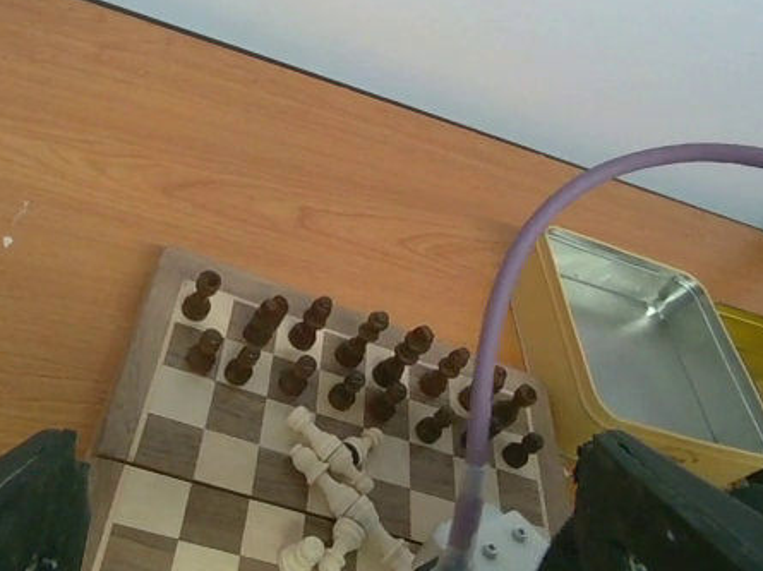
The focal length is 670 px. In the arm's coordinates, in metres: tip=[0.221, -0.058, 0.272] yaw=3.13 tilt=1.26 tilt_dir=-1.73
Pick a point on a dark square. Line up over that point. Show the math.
Dark square: pixel (136, 563)
Going straight down, the gripper lands: below the image
Offset right in the image ≈ 0.011 m
Offset up in the image ≈ 0.063 m
Image right, in the arm's axes = (cos(yaw), sin(yaw)) = (cos(3.13), sin(3.13)) = (-1.000, 0.012)
Image up, in the arm's axes = (-sin(yaw), cos(yaw)) = (-0.012, -1.000)
Move = offset right · image right + offset up · image up = 0.011 · (-1.000, 0.012) + 0.063 · (-0.012, -1.000) = (-0.012, -0.063) m
New position = tip + move = (0.221, -0.058) + (-0.012, -0.063) = (0.209, -0.121) m
Distance to move = √((-0.012)² + (-0.063)²) = 0.064 m
Lined up before moving (within 0.02 m)? 0.064 ≥ 0.02, so no
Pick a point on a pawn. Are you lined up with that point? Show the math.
Pawn: pixel (201, 357)
Going straight down, the gripper lands: below the image
Offset right in the image ≈ 0.023 m
Offset up in the image ≈ 0.169 m
Image right, in the arm's axes = (cos(yaw), sin(yaw)) = (cos(3.13), sin(3.13)) = (-1.000, 0.012)
Image up, in the arm's axes = (-sin(yaw), cos(yaw)) = (-0.012, -1.000)
Move = offset right · image right + offset up · image up = 0.023 · (-1.000, 0.012) + 0.169 · (-0.012, -1.000) = (-0.025, -0.169) m
New position = tip + move = (0.221, -0.058) + (-0.025, -0.169) = (0.196, -0.227) m
Distance to move = √((-0.025)² + (-0.169)²) = 0.171 m
Lined up (within 0.02 m)? 0.171 ≥ 0.02, so no
